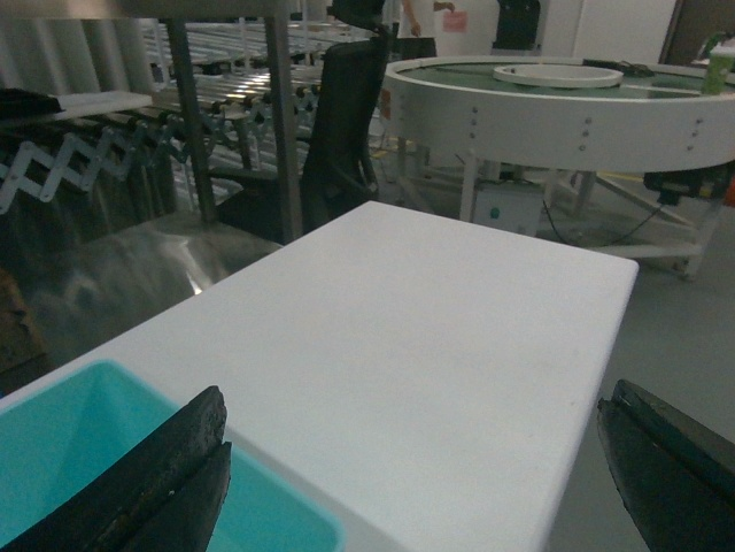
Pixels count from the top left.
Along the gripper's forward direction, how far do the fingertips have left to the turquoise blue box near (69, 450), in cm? Looks like 15.4 cm.
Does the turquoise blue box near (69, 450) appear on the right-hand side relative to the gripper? No
